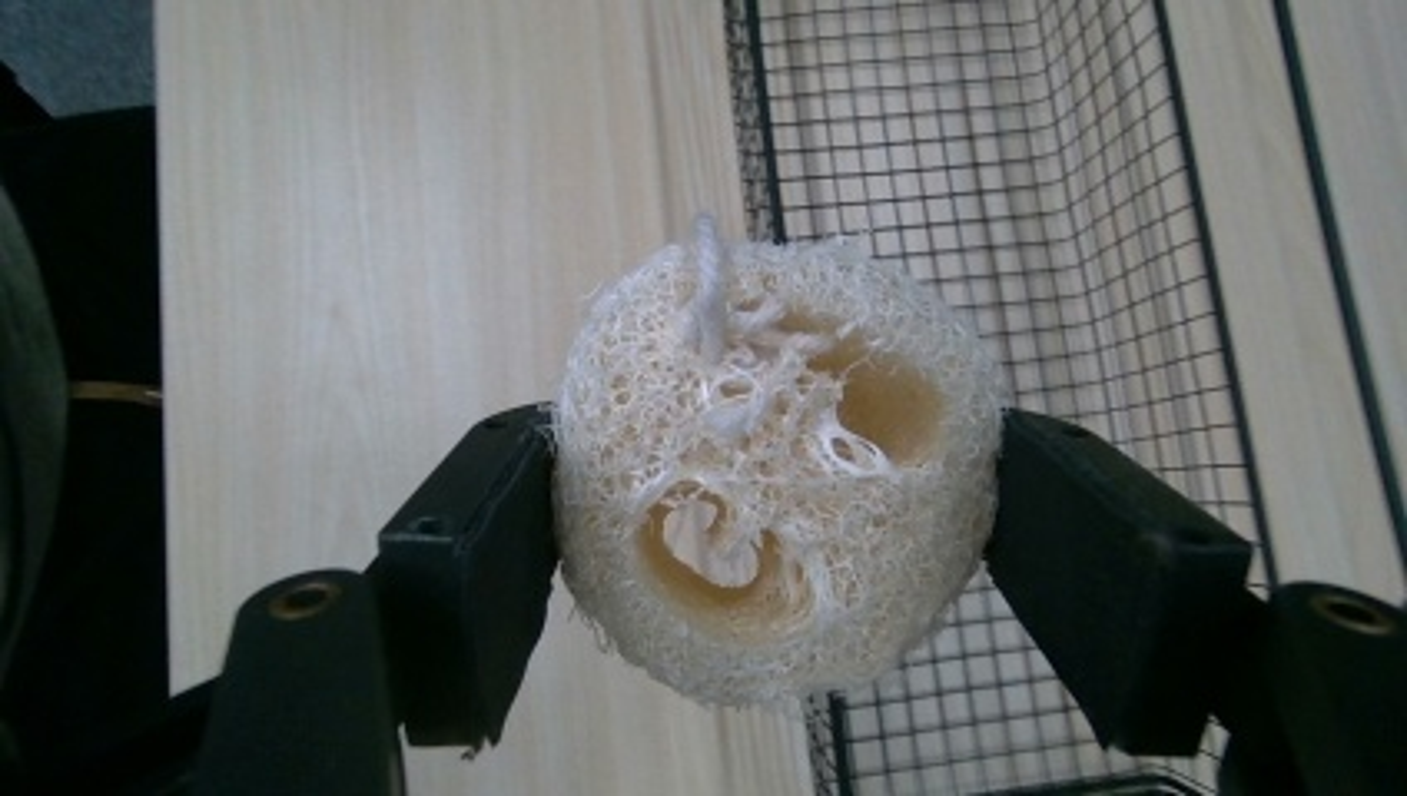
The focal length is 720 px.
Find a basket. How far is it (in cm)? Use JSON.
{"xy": [963, 127], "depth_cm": 32.4}
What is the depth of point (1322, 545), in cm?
30.6
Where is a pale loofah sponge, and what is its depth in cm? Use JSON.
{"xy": [778, 402], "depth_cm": 8.6}
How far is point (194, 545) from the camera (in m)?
0.282
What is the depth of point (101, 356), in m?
0.382
